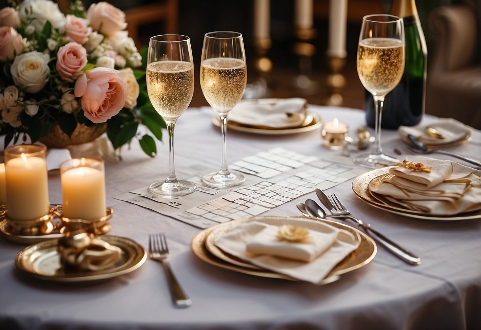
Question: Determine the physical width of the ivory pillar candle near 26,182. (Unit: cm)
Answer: about 5.4 centimetres

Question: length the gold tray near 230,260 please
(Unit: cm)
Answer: about 22.9 centimetres

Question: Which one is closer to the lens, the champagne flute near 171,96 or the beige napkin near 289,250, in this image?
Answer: the beige napkin

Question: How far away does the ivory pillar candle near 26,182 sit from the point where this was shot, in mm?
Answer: about 1103 millimetres

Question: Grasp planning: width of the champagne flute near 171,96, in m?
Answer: about 0.062 metres

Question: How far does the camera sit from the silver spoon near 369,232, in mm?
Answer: about 1146 millimetres

